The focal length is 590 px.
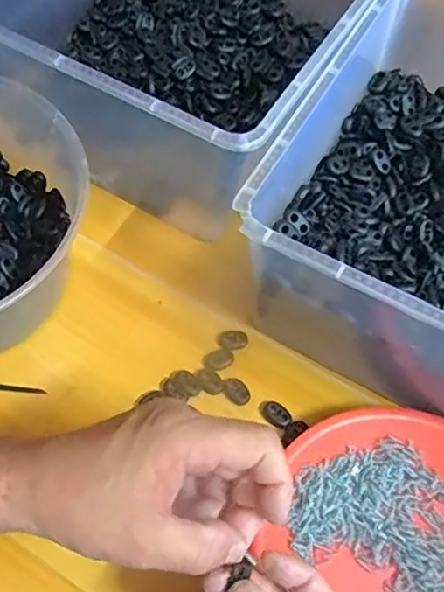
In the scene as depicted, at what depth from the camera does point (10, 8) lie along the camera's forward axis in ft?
1.73

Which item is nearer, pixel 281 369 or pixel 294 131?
pixel 294 131

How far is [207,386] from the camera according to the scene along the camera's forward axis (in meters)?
0.44

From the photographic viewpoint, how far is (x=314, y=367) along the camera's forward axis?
45.9cm

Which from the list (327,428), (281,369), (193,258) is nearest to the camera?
(327,428)

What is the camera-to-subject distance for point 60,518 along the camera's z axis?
25.7cm

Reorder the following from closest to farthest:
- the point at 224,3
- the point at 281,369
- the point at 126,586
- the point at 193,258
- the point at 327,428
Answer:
the point at 126,586 < the point at 327,428 < the point at 281,369 < the point at 193,258 < the point at 224,3

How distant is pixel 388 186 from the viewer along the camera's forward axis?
1.649 feet

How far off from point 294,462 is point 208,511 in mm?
106

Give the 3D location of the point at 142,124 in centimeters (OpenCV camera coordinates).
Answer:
(-6.8, -14.4, 50.6)

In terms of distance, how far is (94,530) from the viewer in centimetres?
25.4

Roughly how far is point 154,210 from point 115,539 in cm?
32.6

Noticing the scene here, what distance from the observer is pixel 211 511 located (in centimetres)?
30.7

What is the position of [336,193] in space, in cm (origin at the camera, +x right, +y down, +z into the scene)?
(8.7, -7.7, 47.2)

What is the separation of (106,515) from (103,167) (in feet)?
1.13

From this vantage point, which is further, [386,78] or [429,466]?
[386,78]

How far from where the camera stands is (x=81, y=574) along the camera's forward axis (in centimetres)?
36.9

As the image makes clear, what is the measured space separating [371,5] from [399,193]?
0.460ft

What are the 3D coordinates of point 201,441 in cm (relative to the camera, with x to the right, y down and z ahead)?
(-1.0, 6.8, 27.1)

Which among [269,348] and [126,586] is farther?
[269,348]

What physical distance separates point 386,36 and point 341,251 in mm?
213

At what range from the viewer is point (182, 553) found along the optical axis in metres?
0.27

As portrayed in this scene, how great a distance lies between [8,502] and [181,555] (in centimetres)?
8.4
